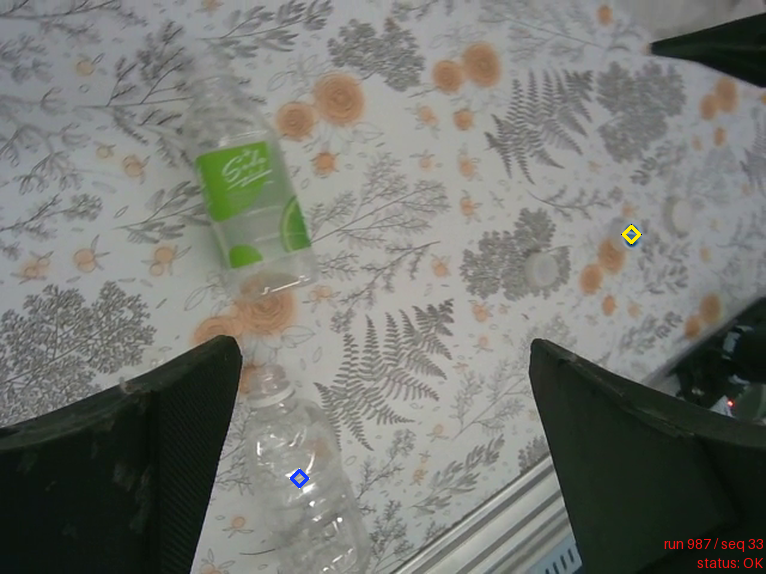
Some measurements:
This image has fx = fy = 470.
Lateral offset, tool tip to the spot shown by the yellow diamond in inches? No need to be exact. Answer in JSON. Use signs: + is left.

{"left_in": -10}

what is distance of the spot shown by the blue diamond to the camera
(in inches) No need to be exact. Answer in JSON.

{"result_in": 14}

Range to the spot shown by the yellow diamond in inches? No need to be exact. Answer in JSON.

{"result_in": 19}

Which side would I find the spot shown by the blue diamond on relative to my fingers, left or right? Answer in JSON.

{"result": "left"}

